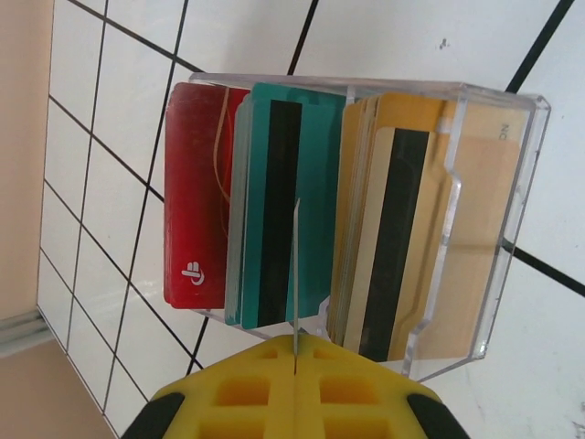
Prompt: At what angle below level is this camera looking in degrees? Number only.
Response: 51

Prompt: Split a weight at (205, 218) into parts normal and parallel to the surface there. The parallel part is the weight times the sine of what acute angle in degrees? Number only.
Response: 34

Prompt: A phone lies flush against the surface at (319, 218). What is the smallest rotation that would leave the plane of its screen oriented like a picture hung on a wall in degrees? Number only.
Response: 49

